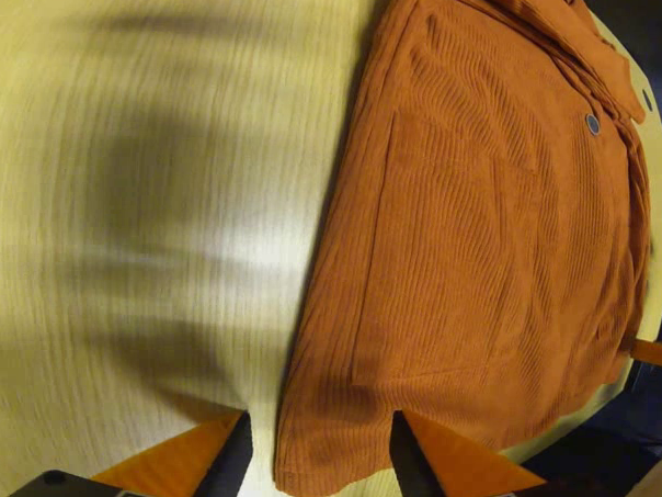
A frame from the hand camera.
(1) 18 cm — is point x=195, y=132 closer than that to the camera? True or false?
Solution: True.
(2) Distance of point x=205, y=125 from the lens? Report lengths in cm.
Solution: Looks like 10.9 cm.
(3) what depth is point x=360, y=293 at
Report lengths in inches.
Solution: 5.5 in, roughly.
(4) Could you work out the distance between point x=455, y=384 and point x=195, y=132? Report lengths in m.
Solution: That's roughly 0.182 m.
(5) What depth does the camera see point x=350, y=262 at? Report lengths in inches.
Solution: That's 5.3 in.
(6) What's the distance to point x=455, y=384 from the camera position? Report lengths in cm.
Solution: Estimated at 16.8 cm.
